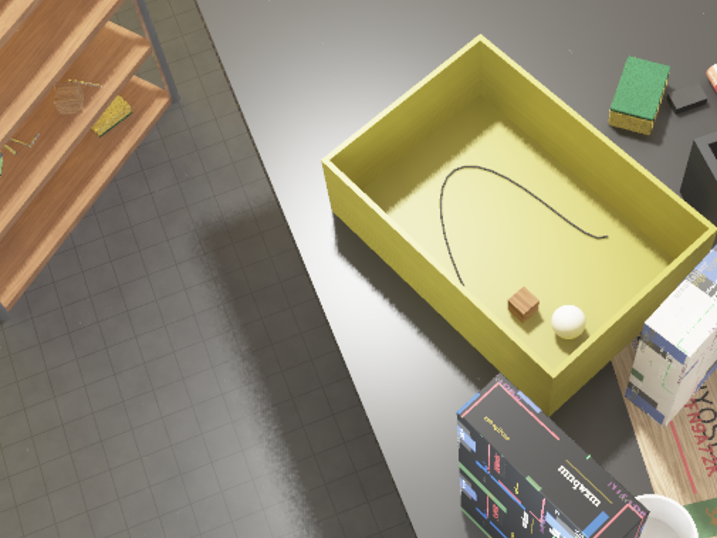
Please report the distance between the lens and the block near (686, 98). Looking through the camera, the block near (686, 98) is about 163 centimetres away.
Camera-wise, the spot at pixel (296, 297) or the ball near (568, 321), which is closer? Of the spot at pixel (296, 297) and the ball near (568, 321), the shallower in depth is the ball near (568, 321).
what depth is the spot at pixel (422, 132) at The distance between the lens and the spot at pixel (422, 132) is 163 centimetres.
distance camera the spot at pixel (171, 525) The distance between the lens and the spot at pixel (171, 525) is 224 centimetres.
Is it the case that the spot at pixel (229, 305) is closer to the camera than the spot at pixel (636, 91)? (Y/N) N
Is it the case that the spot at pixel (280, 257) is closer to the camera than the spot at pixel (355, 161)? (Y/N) N
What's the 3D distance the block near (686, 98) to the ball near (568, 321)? A string stretched from the block near (686, 98) to the ball near (568, 321) would measure 37 centimetres.
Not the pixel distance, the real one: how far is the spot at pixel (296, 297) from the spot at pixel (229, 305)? The real-world distance between the spot at pixel (296, 297) and the spot at pixel (229, 305) is approximately 13 centimetres.
